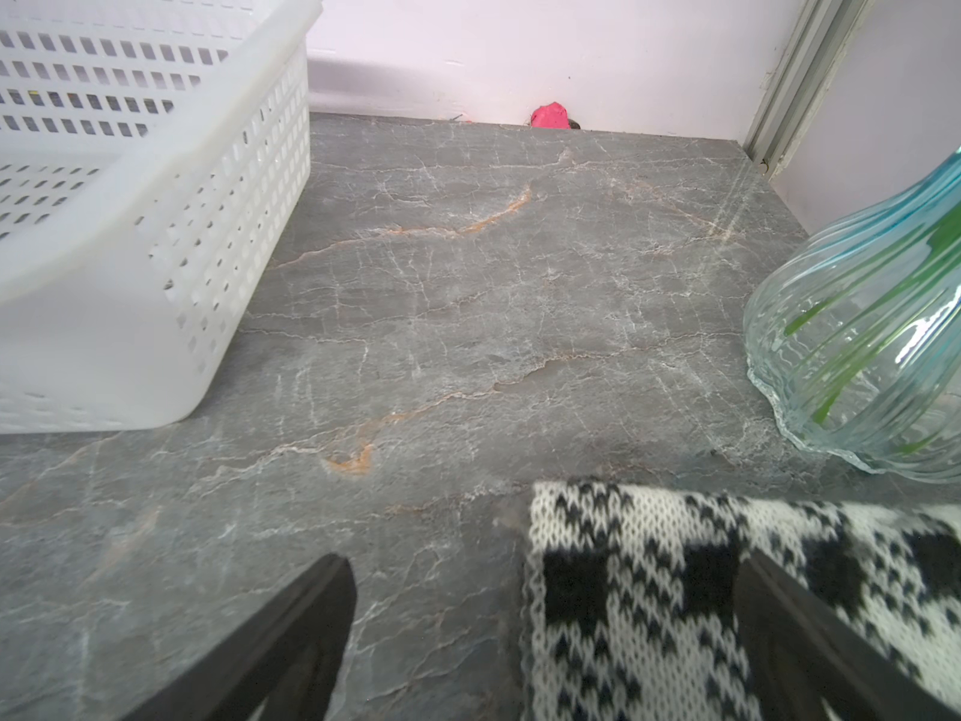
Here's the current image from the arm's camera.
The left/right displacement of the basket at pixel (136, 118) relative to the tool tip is 26 centimetres left.
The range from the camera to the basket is 26 centimetres.
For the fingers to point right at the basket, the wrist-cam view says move up.
